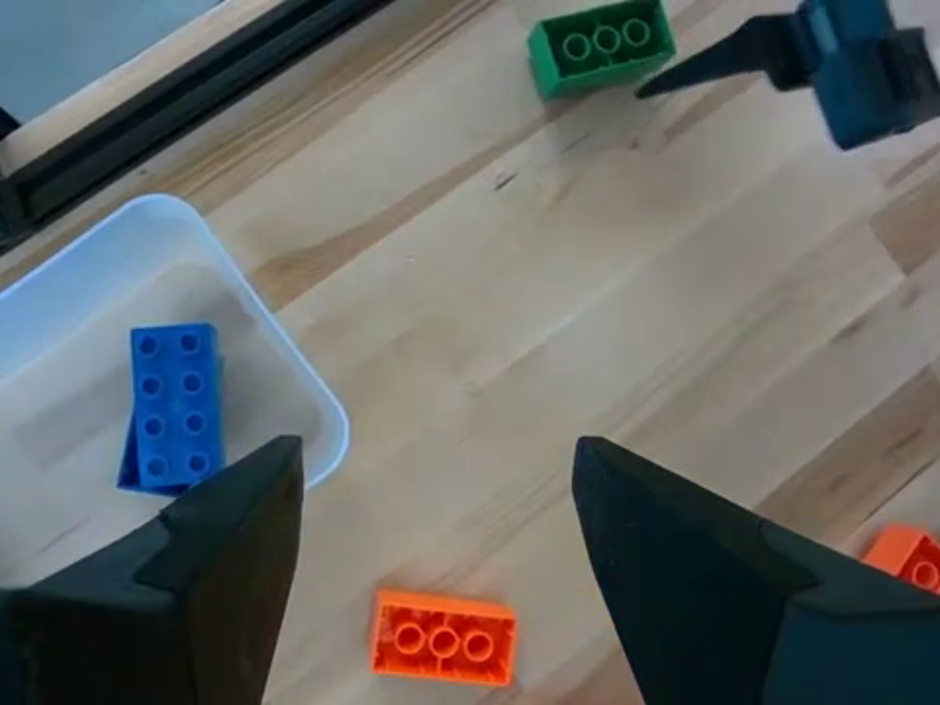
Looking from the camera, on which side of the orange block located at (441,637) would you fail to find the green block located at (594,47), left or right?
left
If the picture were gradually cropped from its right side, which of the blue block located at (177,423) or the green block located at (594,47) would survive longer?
the blue block
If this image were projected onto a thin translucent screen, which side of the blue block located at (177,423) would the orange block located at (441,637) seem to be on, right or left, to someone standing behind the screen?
left
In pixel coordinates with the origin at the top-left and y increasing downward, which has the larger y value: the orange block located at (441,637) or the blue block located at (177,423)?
the orange block
